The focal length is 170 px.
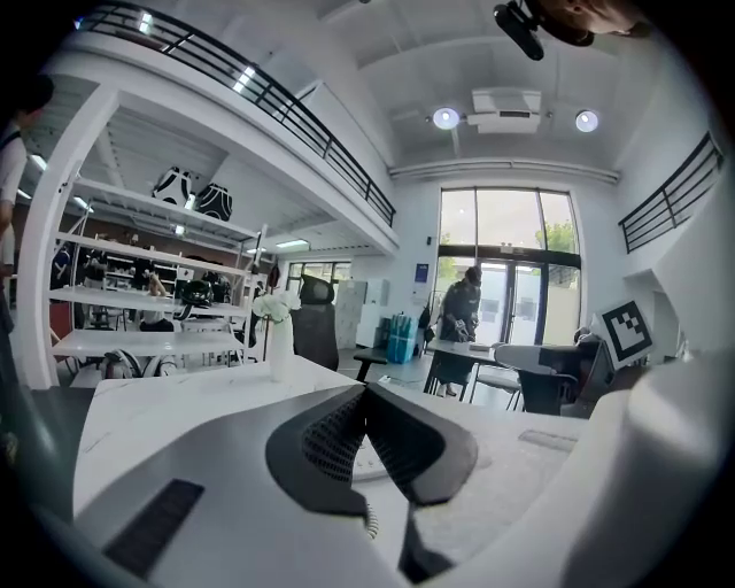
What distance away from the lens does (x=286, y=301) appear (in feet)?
1.47

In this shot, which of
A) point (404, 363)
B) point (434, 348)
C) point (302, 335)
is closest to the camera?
point (302, 335)

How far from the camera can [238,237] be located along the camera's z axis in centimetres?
173.6

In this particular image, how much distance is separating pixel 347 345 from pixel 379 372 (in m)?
1.83

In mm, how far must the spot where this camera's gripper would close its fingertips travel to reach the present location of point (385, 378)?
2367

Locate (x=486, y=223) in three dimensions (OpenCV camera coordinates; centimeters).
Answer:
(298.7, -178.8, 358.0)

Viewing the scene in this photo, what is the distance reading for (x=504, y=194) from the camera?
11.076 ft

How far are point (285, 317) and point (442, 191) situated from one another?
5.36 metres

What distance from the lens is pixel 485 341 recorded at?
3445 millimetres

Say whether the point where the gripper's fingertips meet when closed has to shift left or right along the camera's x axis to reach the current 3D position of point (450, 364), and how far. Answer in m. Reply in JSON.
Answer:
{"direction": "right", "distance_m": 0.948}

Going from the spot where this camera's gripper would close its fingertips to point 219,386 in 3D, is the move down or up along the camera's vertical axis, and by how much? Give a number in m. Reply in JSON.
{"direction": "down", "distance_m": 0.191}

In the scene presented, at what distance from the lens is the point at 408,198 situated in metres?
4.42

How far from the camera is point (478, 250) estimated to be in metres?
3.63

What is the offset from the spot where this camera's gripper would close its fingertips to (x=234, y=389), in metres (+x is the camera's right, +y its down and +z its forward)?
(-0.353, 0.197, 0.256)

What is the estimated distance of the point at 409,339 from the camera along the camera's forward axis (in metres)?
3.04

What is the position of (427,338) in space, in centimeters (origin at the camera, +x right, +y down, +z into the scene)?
(140.5, 94.3, 368.4)

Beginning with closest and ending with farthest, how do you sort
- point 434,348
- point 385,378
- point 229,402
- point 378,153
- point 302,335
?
point 229,402, point 302,335, point 434,348, point 385,378, point 378,153

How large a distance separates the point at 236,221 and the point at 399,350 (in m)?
4.78

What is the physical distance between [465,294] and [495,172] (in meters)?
3.96

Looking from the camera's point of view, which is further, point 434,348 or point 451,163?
point 451,163

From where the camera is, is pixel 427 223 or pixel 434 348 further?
pixel 427 223

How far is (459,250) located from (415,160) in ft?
9.95

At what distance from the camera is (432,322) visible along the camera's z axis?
3.78 metres

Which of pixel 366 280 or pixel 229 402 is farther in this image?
pixel 366 280

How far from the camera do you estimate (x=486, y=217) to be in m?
3.59

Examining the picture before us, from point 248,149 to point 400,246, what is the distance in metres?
3.75

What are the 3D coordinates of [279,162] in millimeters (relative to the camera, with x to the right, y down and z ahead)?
(-937, -1477, 1528)
